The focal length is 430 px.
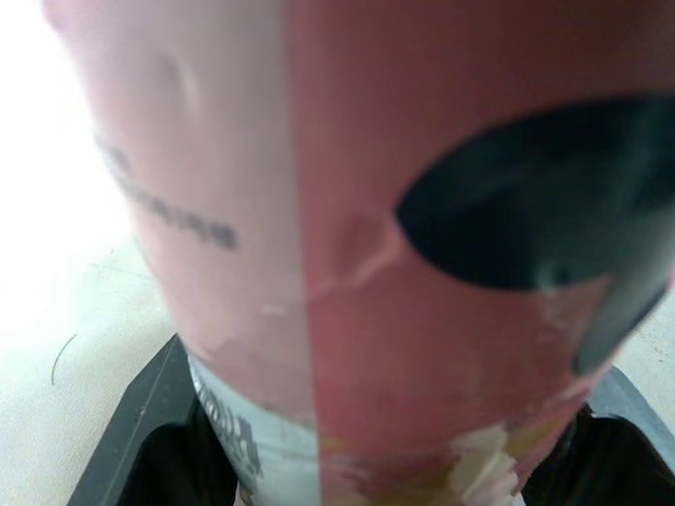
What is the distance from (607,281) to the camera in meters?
0.062

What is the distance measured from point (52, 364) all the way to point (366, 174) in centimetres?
9.3

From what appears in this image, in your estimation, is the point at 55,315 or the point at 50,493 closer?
the point at 50,493

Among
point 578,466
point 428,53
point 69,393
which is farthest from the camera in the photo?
point 69,393

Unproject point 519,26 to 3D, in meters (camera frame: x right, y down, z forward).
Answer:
(0.019, -0.023, 0.043)

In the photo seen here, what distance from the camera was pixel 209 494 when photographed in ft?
0.222

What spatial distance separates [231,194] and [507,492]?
0.205ft

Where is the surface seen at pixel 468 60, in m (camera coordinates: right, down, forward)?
(0.013, -0.020, 0.043)

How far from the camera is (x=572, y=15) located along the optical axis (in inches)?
1.71

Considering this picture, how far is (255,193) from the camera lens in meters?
0.047

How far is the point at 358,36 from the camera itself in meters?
0.041

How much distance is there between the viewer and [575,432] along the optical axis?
0.064 m

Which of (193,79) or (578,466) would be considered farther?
(578,466)

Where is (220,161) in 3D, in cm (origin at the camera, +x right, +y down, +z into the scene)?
(-1.3, -1.0, 4.6)

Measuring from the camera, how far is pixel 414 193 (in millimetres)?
47

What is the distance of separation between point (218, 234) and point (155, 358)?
0.112ft

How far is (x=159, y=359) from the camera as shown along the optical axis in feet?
0.232

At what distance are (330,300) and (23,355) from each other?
9.0 cm

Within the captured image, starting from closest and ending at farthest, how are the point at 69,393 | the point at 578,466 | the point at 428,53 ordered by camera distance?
the point at 428,53 → the point at 578,466 → the point at 69,393

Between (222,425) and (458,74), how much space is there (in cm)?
5.6

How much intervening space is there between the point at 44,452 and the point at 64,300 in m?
0.041

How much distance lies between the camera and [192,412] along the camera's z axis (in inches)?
2.45

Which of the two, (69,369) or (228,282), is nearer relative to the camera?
(228,282)
